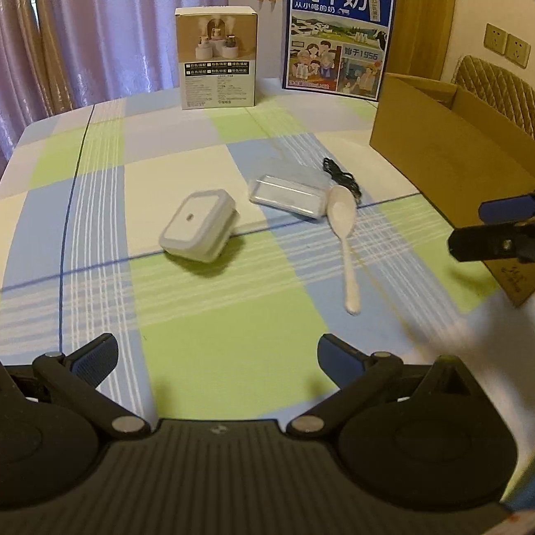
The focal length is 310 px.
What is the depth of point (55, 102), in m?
1.061
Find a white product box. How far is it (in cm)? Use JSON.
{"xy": [217, 60], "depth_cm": 42.8}
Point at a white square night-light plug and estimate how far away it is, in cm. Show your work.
Location: (198, 224)
Edge pixels: (181, 257), (226, 191)
Size in pixels = sqrt((226 - 181)^2 + (257 - 191)^2) = 80 px
Physical size: about 6.7 cm
Distance = focal length * physical size / size in pixels = 310 * 6.7 / 80 = 26.0 cm
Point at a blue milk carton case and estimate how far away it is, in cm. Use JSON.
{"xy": [338, 45], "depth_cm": 47.4}
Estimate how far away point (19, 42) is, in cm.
78.4
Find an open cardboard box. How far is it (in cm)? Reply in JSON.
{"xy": [443, 152], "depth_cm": 29.0}
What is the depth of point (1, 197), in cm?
35.3
